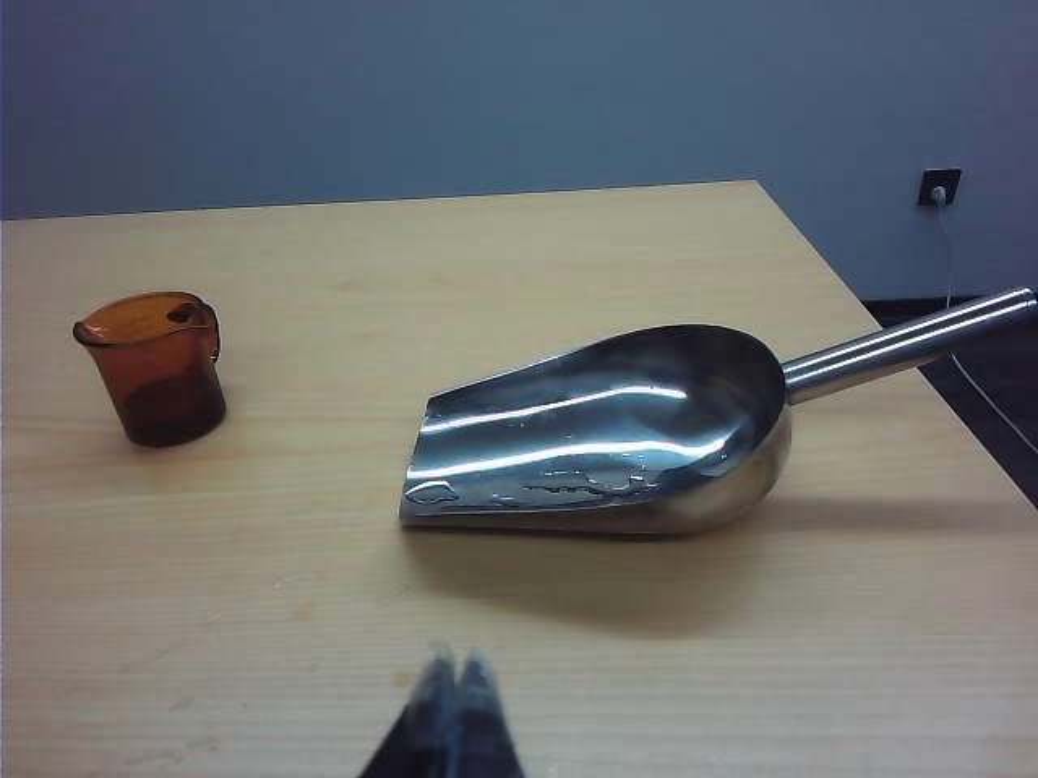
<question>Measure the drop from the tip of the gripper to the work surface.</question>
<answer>13.3 cm.</answer>
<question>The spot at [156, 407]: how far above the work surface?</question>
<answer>2.2 cm.</answer>
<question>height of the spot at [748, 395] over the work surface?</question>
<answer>4.5 cm.</answer>
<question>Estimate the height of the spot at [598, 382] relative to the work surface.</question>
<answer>3.1 cm.</answer>
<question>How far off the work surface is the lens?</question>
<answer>21.4 cm.</answer>
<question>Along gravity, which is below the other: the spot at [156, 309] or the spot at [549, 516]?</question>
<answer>The spot at [549, 516].</answer>
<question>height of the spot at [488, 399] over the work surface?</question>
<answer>2.5 cm.</answer>
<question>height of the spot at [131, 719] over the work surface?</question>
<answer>0.0 cm.</answer>
